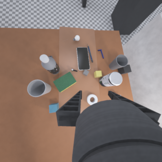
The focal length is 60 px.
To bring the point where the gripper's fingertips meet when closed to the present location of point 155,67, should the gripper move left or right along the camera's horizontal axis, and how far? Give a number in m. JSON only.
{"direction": "right", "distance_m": 0.498}

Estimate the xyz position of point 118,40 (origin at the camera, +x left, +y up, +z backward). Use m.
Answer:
(-0.284, 0.311, -0.465)

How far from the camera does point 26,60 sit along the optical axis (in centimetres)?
36.5

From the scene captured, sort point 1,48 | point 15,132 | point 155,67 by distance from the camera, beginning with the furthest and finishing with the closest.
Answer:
point 155,67
point 1,48
point 15,132

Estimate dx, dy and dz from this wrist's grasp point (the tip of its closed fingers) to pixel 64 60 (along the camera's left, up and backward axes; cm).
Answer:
(14.2, 16.0, -22.9)

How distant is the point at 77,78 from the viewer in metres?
0.38

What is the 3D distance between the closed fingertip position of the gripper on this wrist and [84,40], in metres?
0.41

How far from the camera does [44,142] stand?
1.037 feet

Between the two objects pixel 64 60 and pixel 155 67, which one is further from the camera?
pixel 155 67

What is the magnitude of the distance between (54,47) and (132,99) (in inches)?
24.42

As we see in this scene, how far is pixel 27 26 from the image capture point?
1.22 m

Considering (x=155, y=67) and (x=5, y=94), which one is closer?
(x=5, y=94)

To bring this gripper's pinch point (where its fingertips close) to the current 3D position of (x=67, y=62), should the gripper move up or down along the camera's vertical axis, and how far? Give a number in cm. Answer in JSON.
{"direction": "up", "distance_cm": 15.0}

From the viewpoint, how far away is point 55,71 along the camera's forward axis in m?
0.33

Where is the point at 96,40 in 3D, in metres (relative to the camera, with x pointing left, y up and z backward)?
(-0.110, 0.291, -0.441)

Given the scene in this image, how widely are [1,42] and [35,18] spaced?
4.861 ft

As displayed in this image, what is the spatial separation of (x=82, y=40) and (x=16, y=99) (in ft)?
1.76

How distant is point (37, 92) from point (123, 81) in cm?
52.5

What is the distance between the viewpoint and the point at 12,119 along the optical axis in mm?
314

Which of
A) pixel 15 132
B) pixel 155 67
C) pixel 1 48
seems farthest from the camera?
pixel 155 67

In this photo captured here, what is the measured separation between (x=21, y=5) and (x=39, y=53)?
1.93 meters

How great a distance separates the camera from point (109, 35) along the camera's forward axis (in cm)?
46.2

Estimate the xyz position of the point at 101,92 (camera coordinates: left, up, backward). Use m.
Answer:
(-0.129, -0.072, -0.390)

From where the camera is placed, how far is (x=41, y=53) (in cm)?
38.1

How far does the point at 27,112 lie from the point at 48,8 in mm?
2066

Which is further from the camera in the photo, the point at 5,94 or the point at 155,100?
the point at 155,100

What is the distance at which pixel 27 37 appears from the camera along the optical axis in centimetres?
38.5
